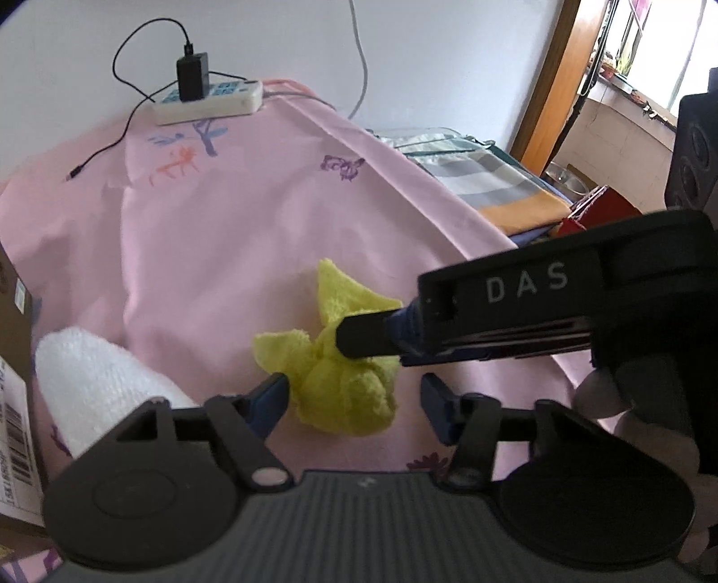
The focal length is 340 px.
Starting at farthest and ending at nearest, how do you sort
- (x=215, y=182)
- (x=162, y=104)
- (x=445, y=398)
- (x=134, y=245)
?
(x=162, y=104) > (x=215, y=182) > (x=134, y=245) > (x=445, y=398)

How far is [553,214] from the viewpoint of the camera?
522 millimetres

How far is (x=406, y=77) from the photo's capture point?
0.682m

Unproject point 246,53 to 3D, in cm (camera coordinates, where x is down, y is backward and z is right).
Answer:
(-43.4, -44.3, -21.8)

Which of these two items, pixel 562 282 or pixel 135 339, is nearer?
pixel 562 282

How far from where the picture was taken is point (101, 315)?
17.6 cm

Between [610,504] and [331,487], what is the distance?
5.6 cm

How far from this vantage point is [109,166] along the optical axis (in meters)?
0.293

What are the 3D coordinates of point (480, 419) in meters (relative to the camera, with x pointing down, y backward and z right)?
(0.034, -0.086, 0.031)

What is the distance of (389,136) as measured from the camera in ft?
2.303

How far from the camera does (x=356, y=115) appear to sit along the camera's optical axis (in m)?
0.696

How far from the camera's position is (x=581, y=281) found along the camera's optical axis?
0.062 meters

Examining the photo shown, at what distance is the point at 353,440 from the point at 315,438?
19mm

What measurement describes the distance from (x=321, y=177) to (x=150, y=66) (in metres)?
0.406

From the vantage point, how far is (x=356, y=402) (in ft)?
0.439

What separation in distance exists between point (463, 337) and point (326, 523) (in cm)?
5.4

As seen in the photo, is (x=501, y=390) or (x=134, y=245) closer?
(x=501, y=390)

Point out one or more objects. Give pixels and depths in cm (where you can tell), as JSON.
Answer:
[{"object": "black charger", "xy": [193, 76], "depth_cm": 33.3}, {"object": "pink printed bedsheet", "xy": [251, 210], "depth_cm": 26.7}, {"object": "white power strip", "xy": [210, 101], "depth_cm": 37.3}, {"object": "bunched yellow towel", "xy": [332, 385], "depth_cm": 13.8}, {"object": "cardboard box", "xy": [14, 403]}, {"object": "rolled white towel", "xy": [98, 381], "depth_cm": 9.4}]
